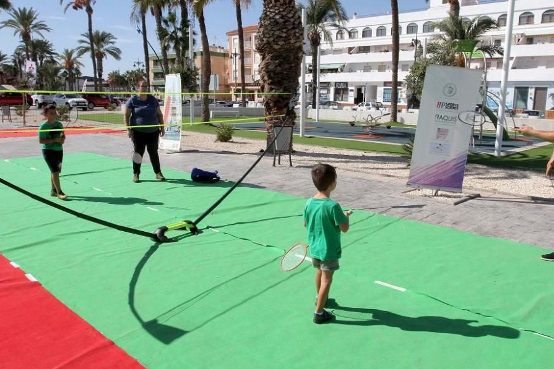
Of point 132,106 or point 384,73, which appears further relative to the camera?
point 384,73

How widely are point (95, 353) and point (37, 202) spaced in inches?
202

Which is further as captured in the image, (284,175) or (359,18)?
(359,18)

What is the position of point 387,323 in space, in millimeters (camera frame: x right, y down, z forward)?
(933, 1171, 3674)

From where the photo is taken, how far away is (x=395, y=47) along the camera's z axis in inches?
1168

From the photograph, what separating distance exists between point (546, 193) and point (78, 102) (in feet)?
131

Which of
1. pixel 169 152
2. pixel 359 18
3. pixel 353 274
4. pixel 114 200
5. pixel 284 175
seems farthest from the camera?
pixel 359 18

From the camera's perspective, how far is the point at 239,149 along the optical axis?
15.1 meters

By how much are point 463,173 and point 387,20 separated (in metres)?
64.6

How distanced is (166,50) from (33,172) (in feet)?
94.5

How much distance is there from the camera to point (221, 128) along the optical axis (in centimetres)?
1778

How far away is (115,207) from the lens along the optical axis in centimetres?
728

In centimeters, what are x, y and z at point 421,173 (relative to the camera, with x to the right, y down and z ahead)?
(269, -21, 807)

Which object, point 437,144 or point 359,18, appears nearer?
point 437,144

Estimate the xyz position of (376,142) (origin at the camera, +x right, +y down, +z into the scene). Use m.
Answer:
(4.29, -1.81, 18.70)

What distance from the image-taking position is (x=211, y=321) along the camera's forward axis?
3.74 meters

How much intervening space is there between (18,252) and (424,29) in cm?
6387

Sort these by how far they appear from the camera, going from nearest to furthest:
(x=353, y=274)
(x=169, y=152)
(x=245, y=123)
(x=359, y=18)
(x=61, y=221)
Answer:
(x=353, y=274), (x=61, y=221), (x=169, y=152), (x=245, y=123), (x=359, y=18)

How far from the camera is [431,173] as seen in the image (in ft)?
26.2

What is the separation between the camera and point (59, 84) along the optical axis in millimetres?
75929

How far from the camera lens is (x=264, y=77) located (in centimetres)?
1380

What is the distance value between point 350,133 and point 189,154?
39.3 ft

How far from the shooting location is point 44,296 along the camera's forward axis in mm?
4185
